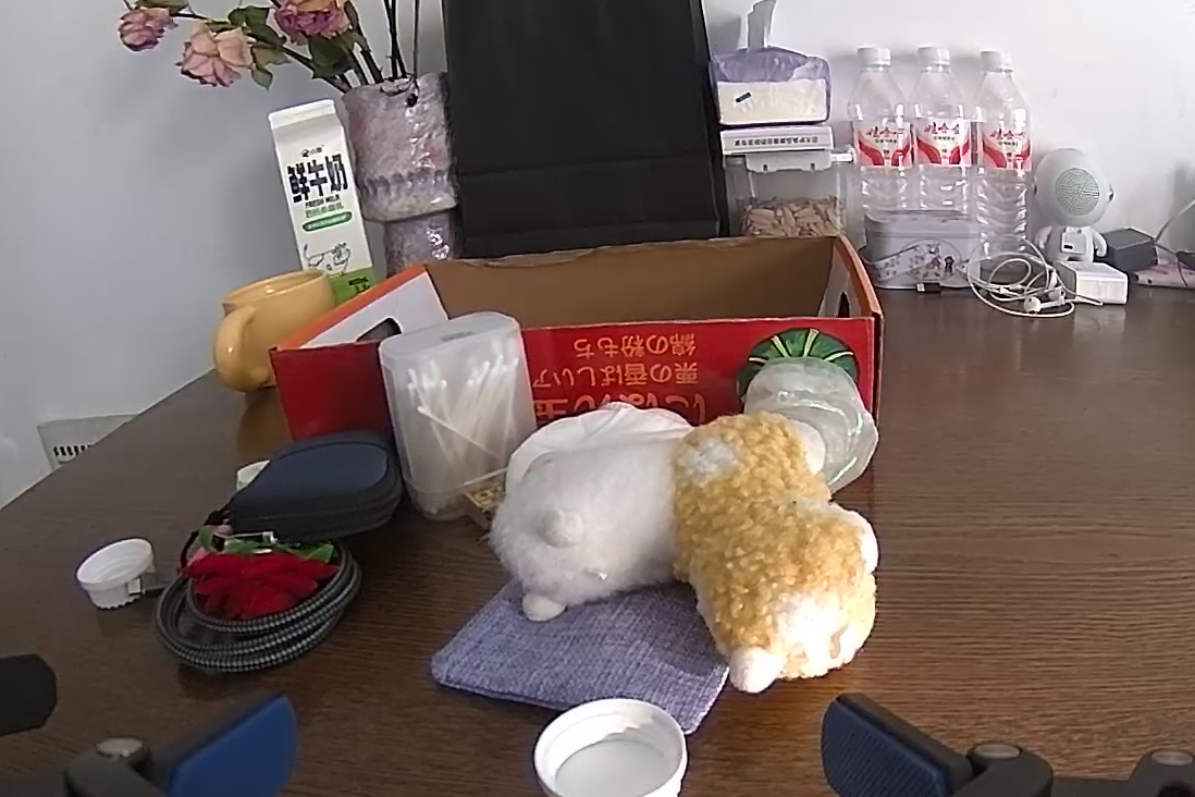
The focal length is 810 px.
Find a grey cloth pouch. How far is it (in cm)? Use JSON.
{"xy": [592, 660], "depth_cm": 25.8}
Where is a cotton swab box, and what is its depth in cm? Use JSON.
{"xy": [456, 409], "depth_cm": 35.7}
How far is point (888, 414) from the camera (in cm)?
42.1
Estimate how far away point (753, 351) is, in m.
0.365
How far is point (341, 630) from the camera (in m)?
0.306
